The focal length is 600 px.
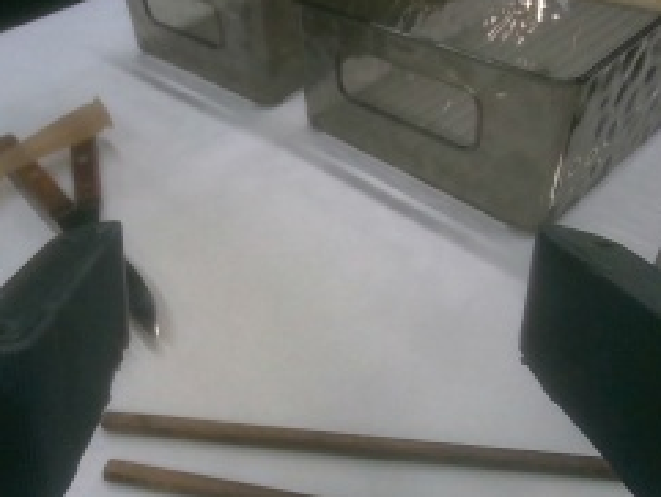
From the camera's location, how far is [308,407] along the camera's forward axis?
0.709ft

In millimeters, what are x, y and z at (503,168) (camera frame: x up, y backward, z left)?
(34, -258, -72)

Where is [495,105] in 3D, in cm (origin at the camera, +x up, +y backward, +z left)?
(5.7, -24.2, -6.5)

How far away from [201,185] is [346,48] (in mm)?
103

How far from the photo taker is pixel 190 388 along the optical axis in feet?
0.735

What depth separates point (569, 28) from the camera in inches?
16.16

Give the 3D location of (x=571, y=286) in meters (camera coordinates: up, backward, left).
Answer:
(-0.005, -0.089, -0.034)

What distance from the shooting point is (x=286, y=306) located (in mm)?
251

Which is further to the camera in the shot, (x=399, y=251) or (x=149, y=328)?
(x=399, y=251)

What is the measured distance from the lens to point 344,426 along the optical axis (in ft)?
0.691

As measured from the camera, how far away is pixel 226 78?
37.5 cm

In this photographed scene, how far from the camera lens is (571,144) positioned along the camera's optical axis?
24.1cm

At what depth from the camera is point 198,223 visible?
291 millimetres

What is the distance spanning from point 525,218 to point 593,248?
18.1 centimetres

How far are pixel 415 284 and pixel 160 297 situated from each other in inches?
4.33

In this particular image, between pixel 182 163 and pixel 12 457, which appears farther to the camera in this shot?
pixel 182 163

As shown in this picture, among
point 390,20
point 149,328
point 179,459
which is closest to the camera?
point 179,459

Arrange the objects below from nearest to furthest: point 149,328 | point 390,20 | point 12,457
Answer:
point 12,457
point 149,328
point 390,20

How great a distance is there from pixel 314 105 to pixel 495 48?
0.144 meters

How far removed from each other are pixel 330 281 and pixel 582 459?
0.112 m

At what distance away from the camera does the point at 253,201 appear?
0.988 ft

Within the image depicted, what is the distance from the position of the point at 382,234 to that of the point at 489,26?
8.78 inches

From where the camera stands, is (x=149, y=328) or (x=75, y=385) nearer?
(x=75, y=385)
